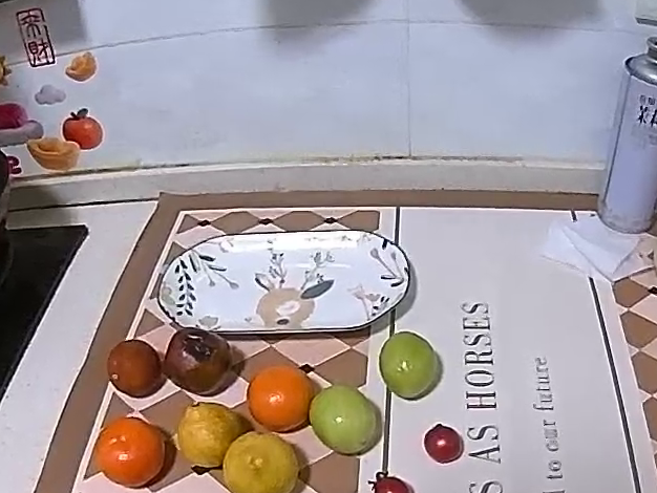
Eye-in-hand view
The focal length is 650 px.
Panning a tight window horizontally from the green apple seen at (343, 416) toward the orange seen at (128, 454): is that a pan to the left or right?
left
Where should a highlight box go to cover the orange seen at (128, 454), left or right?
left
